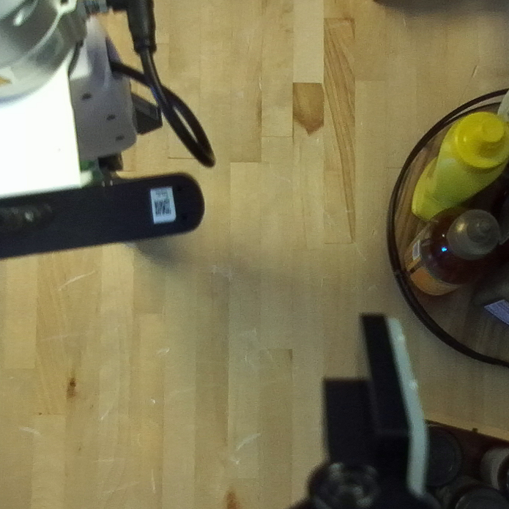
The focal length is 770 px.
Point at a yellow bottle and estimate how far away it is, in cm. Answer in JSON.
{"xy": [475, 146], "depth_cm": 52.3}
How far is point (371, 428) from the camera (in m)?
0.125
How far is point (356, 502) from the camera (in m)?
0.111
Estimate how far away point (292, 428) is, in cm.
67.4
